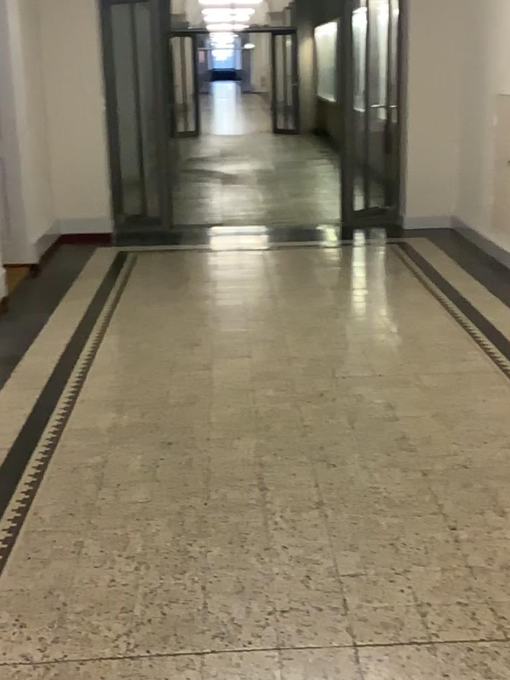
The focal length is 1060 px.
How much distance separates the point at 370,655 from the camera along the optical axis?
2.73m

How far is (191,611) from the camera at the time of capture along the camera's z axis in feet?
9.80

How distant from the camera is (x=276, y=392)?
15.9 ft

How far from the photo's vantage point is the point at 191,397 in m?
4.79

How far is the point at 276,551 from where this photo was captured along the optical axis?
10.9ft

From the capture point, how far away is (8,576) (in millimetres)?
3224

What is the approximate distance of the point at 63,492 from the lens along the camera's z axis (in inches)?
151

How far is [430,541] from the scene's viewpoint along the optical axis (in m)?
3.38
